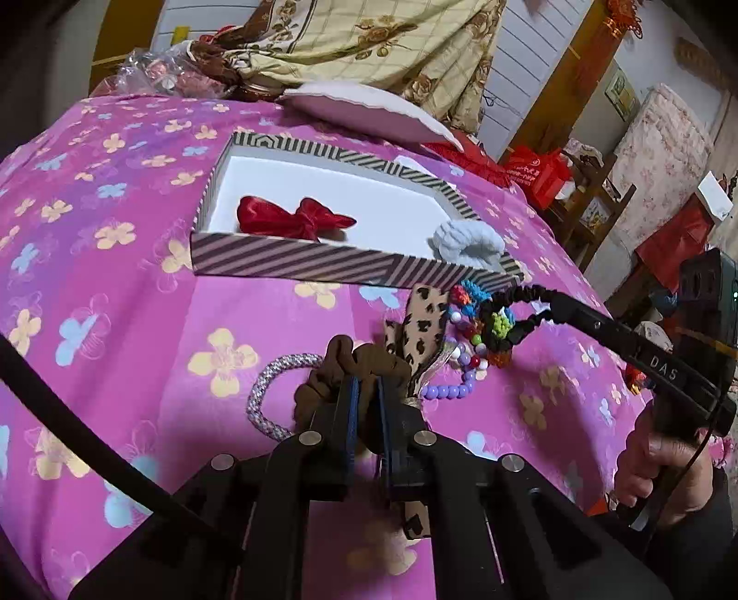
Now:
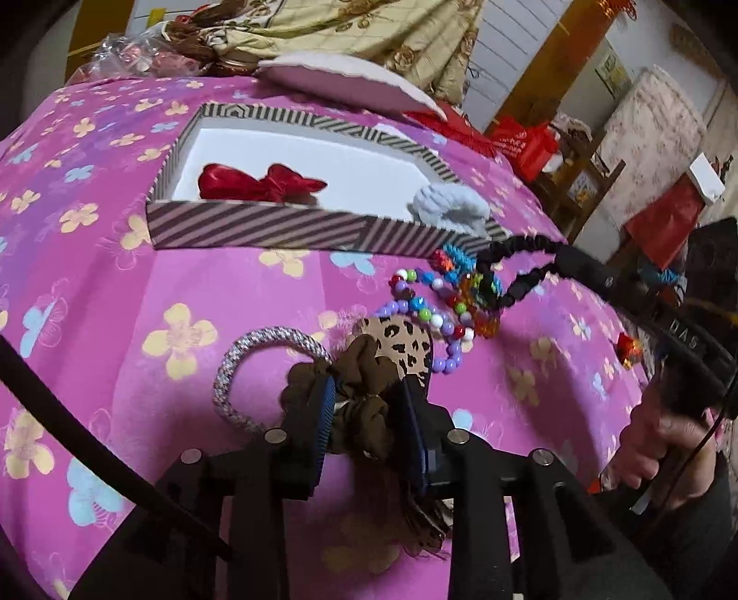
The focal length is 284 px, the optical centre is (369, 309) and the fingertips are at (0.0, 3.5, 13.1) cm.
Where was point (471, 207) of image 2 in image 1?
[487, 242]
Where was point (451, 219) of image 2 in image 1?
[468, 254]
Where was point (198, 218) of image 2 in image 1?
[239, 250]
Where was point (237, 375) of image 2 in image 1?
[268, 390]
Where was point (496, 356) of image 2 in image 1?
[508, 384]
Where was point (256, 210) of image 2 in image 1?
[294, 247]
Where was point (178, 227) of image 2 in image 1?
[220, 257]
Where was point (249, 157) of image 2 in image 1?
[279, 189]
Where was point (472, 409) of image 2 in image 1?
[484, 431]
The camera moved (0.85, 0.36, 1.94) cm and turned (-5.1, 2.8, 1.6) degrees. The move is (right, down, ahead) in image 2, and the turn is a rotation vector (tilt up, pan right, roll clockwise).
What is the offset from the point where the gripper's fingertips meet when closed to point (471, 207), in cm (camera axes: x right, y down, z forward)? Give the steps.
Match in image 1: (487, 242)
Lens distortion: small
With the camera's turn undone = (487, 242) rotated by (5.1, -2.8, -1.6) degrees = (472, 213)
Shift in y = 213 − 207 = 6 px, too small to triangulate
Estimated depth ≈ 26.7 cm
Right of the camera ≈ 10.6 cm
Down from the camera ≈ -10.5 cm
Offset = (right, down, depth) − fingertips = (10.6, -10.5, 26.7) − (0.0, 3.5, 13.1) = (10.6, -14.0, 13.6) cm
Between the fingers? no
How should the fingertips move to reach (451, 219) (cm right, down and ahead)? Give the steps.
Match in image 1: (468, 254)
Lens distortion: small
With the camera's turn undone = (468, 254) rotated by (5.1, -2.8, -1.6) degrees = (453, 226)
Shift in y = 226 − 219 = 7 px, too small to triangulate
Estimated depth ≈ 27.3 cm
Right of the camera ≈ 8.4 cm
Down from the camera ≈ -9.2 cm
Offset = (right, down, depth) − fingertips = (8.4, -9.2, 27.3) − (0.0, 3.5, 13.1) = (8.4, -12.7, 14.2) cm
Between the fingers? no
